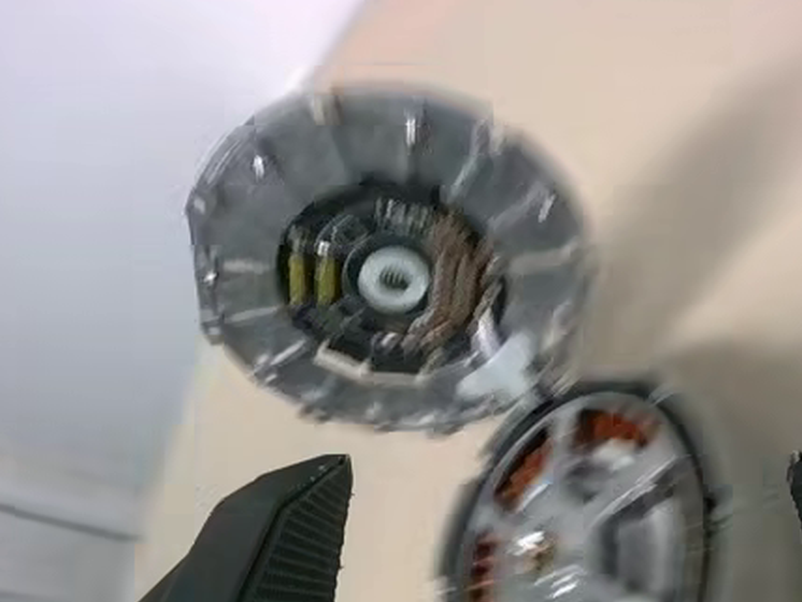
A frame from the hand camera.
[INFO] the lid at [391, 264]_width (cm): 8.6
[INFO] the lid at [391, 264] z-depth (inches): 6.7
